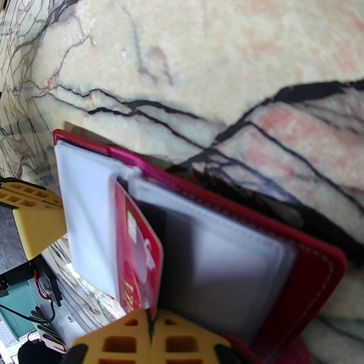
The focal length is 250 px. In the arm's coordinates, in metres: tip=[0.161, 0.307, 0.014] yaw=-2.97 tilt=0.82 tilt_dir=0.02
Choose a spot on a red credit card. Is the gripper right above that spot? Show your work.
Red credit card: pixel (136, 238)
Spot straight below the gripper: (164, 296)
Gap right in the image ~ -0.013 m
Gap up in the image ~ 0.026 m
Image right, in the arm's axes = (cos(yaw), sin(yaw)) = (cos(-2.97), sin(-2.97)) = (-0.985, -0.171)
Image up, in the arm's axes = (-sin(yaw), cos(yaw)) = (0.171, -0.985)
Move = gap right * image right + gap up * image up = -0.013 * (-0.985, -0.171) + 0.026 * (0.171, -0.985) = (0.017, -0.023) m
Goal = tip + move = (0.161, 0.307) + (0.017, -0.023) = (0.178, 0.284) m
Distance to move = sqrt(0.017**2 + (-0.023)**2) = 0.029 m
Lined up (within 0.02 m)? 0.029 >= 0.02, so no
